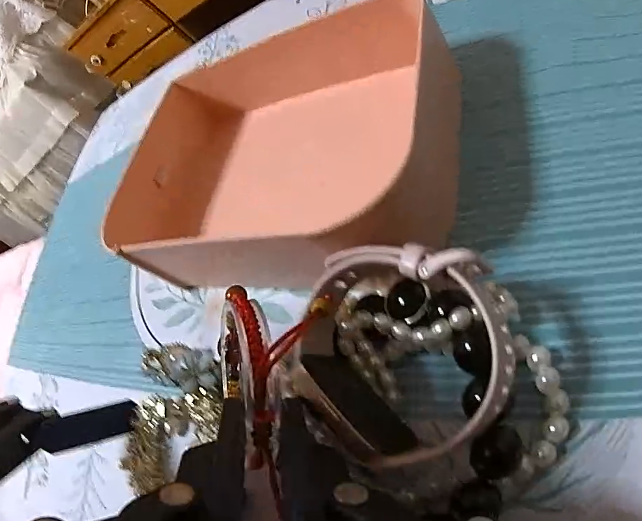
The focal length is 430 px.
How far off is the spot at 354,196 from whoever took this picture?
18.6 cm
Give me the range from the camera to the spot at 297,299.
18.1 cm
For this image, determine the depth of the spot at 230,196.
23.7 cm
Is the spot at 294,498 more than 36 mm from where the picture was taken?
yep
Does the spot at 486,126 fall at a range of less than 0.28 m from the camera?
yep
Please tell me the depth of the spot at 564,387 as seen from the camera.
11.0 cm
